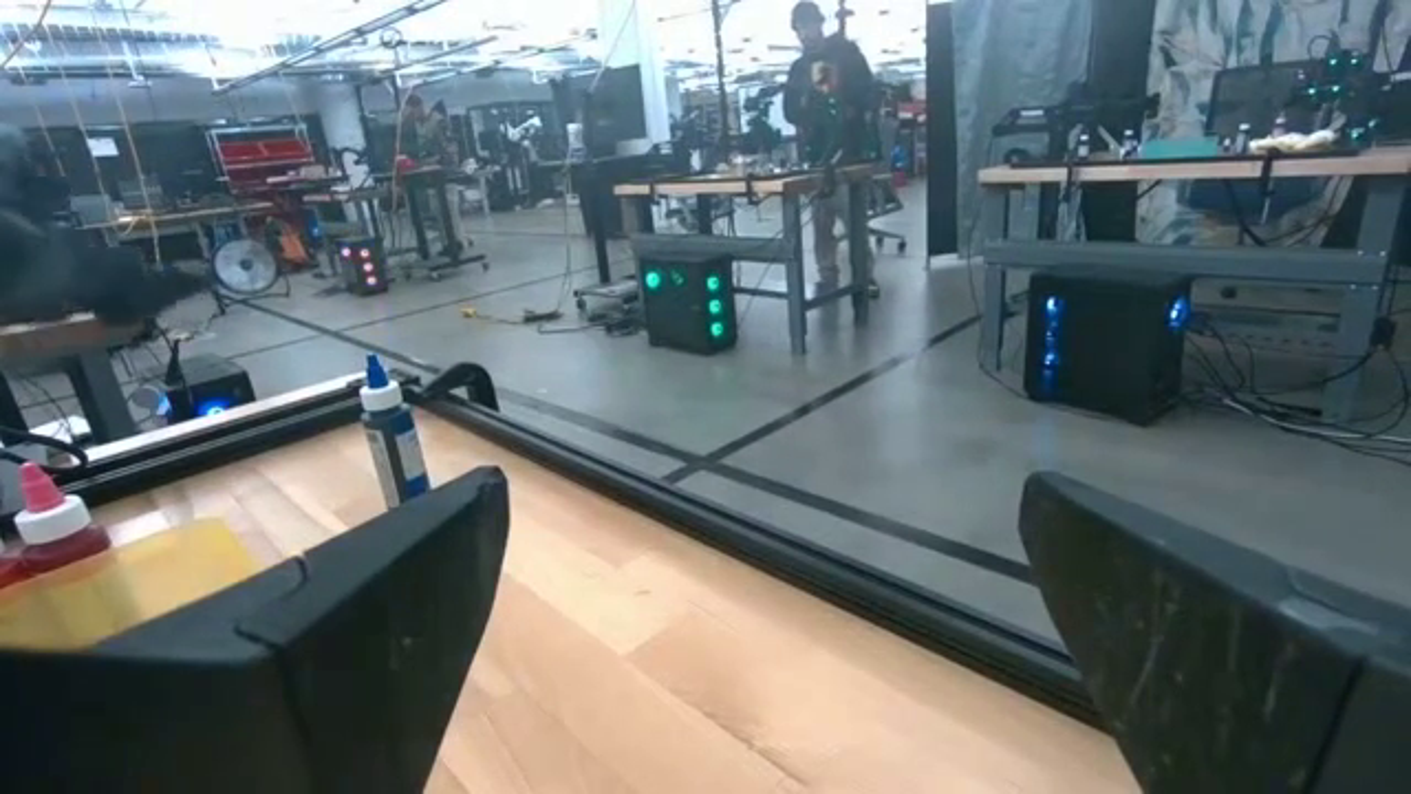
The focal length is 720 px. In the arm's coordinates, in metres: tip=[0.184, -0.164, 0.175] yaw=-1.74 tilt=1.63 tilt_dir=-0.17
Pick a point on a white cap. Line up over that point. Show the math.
White cap: at (51, 526)
Spot straight below the gripper: below the picture
Error right in the picture: about -0.365 m
Error up in the picture: about 0.234 m
Picture right, in the arm's axes = (cos(yaw), sin(yaw)) = (cos(-1.74), sin(-1.74)) = (-0.168, -0.986)
Picture up, in the arm's axes = (-sin(yaw), cos(yaw)) = (0.986, -0.168)
Move = error right * picture right + error up * picture up = -0.365 * (-0.168, -0.986) + 0.234 * (0.986, -0.168) = (0.292, 0.321) m
New position = tip + move = (0.184, -0.164) + (0.292, 0.321) = (0.476, 0.157) m
Length of the move = sqrt(0.292^2 + 0.321^2) = 0.434 m
Already lined up (within 0.02 m)? 0.434 >= 0.02, so no
